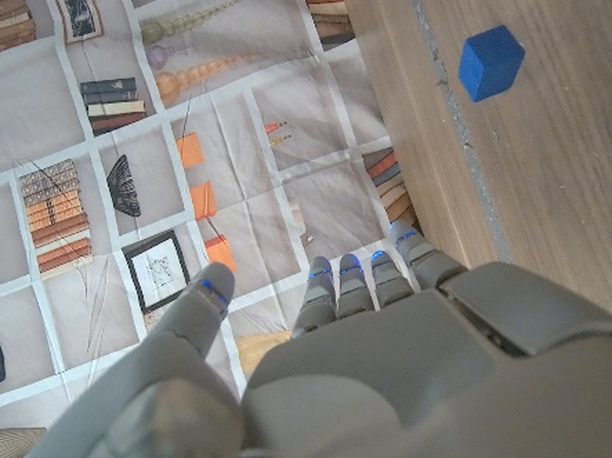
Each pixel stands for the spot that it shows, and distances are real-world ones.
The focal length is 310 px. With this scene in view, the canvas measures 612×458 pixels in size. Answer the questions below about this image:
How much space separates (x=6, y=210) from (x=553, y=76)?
2.622 ft

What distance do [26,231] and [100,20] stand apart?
1.239 ft

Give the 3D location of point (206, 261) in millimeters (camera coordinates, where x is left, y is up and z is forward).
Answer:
(162, -51, 537)

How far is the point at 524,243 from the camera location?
0.722 ft

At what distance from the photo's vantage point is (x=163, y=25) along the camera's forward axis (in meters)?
0.620

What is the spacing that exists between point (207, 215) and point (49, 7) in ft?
1.610

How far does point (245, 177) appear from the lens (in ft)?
1.815

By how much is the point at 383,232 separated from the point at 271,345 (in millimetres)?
247

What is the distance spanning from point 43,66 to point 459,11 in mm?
731

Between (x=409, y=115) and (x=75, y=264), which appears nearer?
(x=409, y=115)

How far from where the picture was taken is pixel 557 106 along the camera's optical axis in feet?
0.503

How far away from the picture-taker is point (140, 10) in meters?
0.631

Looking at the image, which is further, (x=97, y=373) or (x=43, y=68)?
(x=43, y=68)

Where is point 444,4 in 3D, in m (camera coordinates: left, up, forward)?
(-0.108, 0.161, 0.236)

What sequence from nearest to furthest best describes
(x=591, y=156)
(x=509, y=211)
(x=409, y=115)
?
(x=591, y=156) < (x=509, y=211) < (x=409, y=115)

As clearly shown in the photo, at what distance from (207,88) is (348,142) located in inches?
10.54

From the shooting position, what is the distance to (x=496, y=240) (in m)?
0.261

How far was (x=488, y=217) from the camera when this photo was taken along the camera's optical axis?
263 mm

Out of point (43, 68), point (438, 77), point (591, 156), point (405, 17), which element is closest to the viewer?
point (591, 156)

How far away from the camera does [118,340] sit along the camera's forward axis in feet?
1.798

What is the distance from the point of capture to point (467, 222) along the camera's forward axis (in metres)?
0.311

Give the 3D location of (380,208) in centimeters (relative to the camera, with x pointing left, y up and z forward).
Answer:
(-12.5, 3.0, 50.3)

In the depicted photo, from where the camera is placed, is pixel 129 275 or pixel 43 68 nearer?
pixel 129 275
